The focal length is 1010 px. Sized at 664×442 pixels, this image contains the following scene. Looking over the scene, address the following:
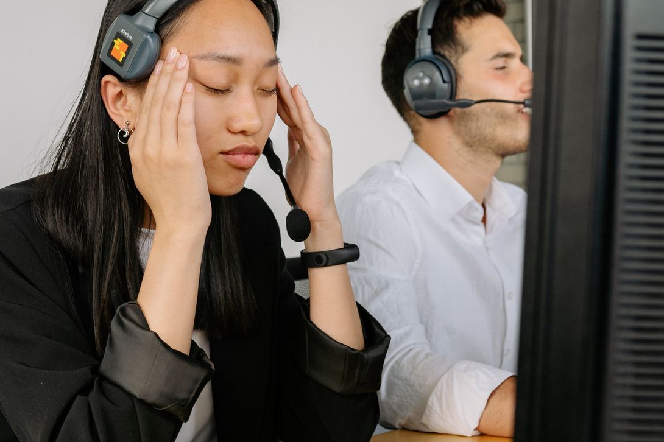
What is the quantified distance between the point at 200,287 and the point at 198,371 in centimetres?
29

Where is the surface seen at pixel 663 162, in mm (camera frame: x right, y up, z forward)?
(156, 28, 494)

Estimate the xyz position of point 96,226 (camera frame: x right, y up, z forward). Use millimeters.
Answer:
(-278, -7, 1176)

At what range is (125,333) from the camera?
101cm

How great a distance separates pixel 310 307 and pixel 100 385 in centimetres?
35

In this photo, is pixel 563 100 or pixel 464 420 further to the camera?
pixel 464 420

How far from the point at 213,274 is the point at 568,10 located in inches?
33.9

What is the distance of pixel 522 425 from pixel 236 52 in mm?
754

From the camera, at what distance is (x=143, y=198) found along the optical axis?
4.08 ft

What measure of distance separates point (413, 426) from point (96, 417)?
1.79ft

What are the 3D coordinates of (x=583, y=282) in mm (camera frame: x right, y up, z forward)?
(116, -28, 482)

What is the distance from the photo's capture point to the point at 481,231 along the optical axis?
189cm

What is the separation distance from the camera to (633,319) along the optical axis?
498mm

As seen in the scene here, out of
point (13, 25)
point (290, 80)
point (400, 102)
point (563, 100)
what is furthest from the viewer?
point (290, 80)

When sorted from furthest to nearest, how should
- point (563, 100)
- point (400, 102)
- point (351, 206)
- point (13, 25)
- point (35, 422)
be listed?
point (13, 25), point (400, 102), point (351, 206), point (35, 422), point (563, 100)

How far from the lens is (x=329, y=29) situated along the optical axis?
350 cm

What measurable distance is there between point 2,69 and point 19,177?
0.29 metres

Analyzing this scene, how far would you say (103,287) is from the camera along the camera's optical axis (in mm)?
1154

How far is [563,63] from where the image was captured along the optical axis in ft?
1.58

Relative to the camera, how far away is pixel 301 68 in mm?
3376

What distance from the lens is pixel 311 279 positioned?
129cm

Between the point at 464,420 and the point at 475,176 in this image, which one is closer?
the point at 464,420

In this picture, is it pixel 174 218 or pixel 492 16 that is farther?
pixel 492 16
